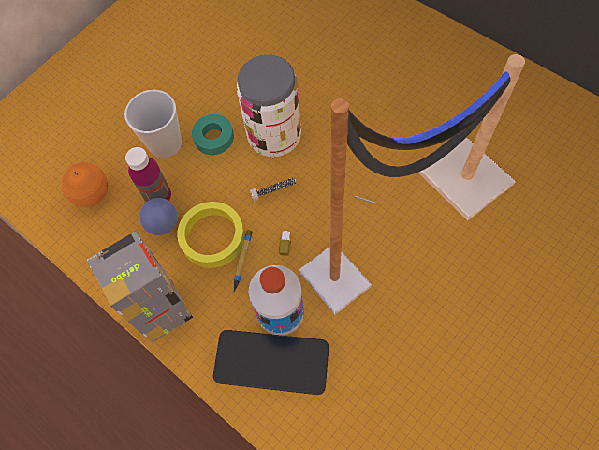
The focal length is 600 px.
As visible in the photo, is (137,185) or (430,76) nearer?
(137,185)

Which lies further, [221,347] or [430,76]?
[430,76]

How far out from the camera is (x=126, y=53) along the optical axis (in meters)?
1.062

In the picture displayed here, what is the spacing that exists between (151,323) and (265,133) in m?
0.323

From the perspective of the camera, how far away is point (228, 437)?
1542 millimetres

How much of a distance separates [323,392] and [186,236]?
304 mm

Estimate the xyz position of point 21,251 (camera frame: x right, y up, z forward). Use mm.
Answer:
(-847, -81, 1784)

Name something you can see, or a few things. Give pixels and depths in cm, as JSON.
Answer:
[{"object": "cup", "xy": [153, 117], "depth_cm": 95.6}, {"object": "plug", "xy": [284, 244], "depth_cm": 88.3}, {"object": "phone", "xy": [271, 362], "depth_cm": 81.7}, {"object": "bottle", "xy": [277, 299], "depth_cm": 73.6}]

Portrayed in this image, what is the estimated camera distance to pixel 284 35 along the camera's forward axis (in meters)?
1.062

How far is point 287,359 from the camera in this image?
2.683ft

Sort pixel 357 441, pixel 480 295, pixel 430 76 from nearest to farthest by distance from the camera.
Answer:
1. pixel 357 441
2. pixel 480 295
3. pixel 430 76

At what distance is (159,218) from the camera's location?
866 millimetres

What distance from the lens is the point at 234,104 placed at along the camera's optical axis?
1.006m

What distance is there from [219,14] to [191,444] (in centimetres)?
106.1

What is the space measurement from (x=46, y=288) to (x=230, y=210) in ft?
3.522

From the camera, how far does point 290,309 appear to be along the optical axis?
2.461 feet

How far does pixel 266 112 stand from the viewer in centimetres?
84.1

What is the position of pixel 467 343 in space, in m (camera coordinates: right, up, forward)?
(0.228, -0.161, 0.825)
